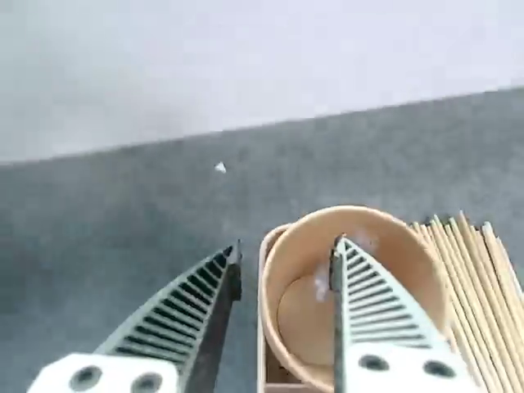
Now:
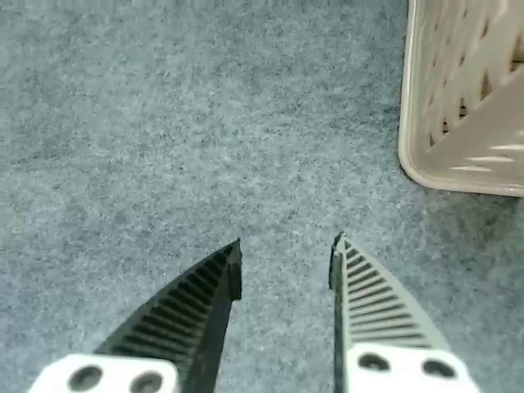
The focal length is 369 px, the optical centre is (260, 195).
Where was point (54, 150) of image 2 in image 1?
out of view
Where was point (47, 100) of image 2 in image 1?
out of view
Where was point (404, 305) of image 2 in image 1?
on the gripper
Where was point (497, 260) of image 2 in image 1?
out of view
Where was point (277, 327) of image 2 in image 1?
out of view
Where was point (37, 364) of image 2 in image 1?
out of view
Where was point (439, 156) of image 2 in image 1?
out of view
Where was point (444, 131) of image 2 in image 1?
out of view
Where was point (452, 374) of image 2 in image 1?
on the gripper
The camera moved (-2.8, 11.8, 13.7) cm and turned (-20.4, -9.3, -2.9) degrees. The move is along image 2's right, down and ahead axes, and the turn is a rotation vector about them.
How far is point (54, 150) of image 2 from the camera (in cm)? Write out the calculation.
Match in image 1: out of view, so can't triangulate
Depth ~ 20.3 cm
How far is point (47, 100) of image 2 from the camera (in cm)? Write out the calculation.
Match in image 1: out of view, so can't triangulate
Depth ~ 20.8 cm
